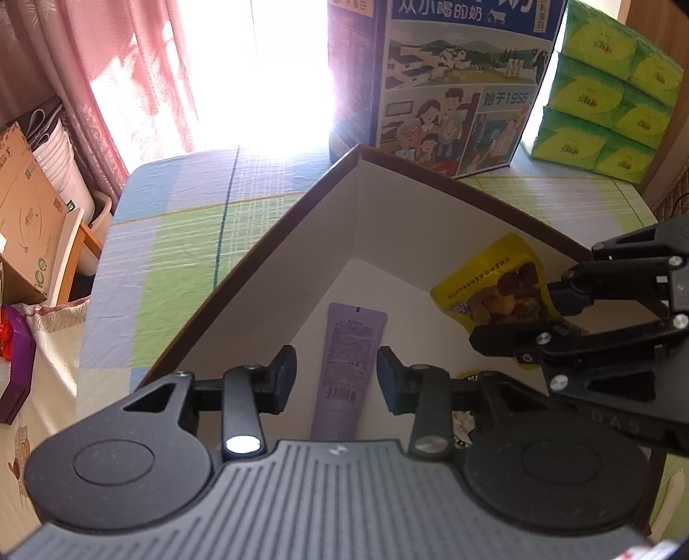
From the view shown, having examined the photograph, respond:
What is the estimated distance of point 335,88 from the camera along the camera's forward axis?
0.853 feet

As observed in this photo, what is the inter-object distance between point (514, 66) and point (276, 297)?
0.302 m

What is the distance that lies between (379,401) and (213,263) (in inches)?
7.43

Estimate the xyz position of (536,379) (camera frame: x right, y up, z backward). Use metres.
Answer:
(0.152, -0.080, -0.207)

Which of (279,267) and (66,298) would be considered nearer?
(279,267)

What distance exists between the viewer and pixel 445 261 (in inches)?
8.74

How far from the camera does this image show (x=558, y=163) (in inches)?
15.04

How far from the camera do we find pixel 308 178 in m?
0.345

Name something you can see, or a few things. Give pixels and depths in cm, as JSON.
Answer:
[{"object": "checked tablecloth", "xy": [172, 241], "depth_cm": 29.6}, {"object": "purple tube", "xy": [345, 366], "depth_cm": 21.9}]

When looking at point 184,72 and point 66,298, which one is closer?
point 66,298

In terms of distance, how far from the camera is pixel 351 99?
0.798 feet

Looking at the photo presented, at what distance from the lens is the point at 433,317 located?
25.1cm

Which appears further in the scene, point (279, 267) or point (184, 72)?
point (184, 72)

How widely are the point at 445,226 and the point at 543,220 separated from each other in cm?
21.4

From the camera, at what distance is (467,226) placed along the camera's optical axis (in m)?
0.187

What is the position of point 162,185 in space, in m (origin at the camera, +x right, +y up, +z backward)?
(-0.219, 0.113, -0.344)

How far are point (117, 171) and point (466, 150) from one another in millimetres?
1368

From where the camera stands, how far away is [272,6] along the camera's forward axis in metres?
0.873
